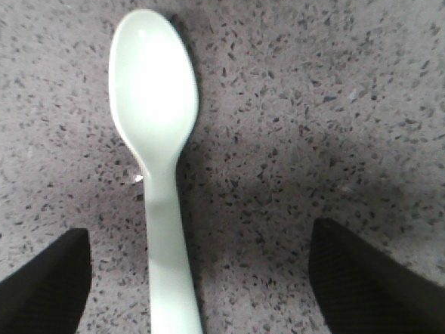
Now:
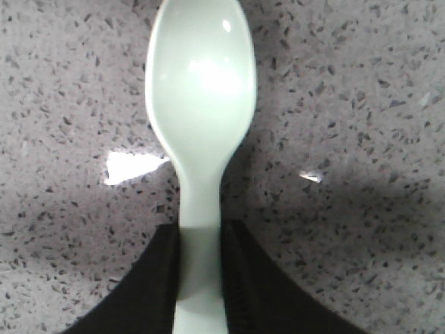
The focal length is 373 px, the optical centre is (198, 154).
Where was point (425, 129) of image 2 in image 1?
[356, 119]
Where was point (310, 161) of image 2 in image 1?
[261, 151]
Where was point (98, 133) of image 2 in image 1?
[87, 136]
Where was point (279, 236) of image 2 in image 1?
[240, 218]
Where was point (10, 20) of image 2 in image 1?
[17, 51]
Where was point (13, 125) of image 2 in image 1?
[21, 133]
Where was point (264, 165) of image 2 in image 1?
[223, 157]
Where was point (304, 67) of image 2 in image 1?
[249, 74]
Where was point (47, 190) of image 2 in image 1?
[48, 185]
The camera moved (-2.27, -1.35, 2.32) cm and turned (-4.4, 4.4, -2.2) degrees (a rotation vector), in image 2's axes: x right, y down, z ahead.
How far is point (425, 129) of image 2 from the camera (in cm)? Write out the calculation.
Same point in image 1: (356, 119)
Lens distortion: small
With the camera's turn undone = (356, 119) rotated by (4.4, -4.4, 2.2) degrees = (326, 97)
Parallax in x = 326 - 425 = -99 px
Pixels from centre = 326 - 198 = 128 px
Depth = (focal length * move right - pixels from centre * move ahead) / parallax = (373 * (-2.27) - 128 * 2.32) / (-99) = (-846.71 - 296.96) / (-99) = -1143.67 / (-99) = 11.6 cm
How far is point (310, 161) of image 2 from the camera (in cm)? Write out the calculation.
Same point in image 1: (261, 151)
Lens distortion: small
With the camera's turn undone = (261, 151) rotated by (4.4, -4.4, 2.2) degrees = (233, 124)
Parallax in x = 233 - 310 = -77 px
Pixels from centre = 233 - 198 = 35 px
Depth = (focal length * move right - pixels from centre * move ahead) / parallax = (373 * (-2.27) - 35 * 2.32) / (-77) = (-846.71 - 81.2) / (-77) = -927.91 / (-77) = 12.1 cm
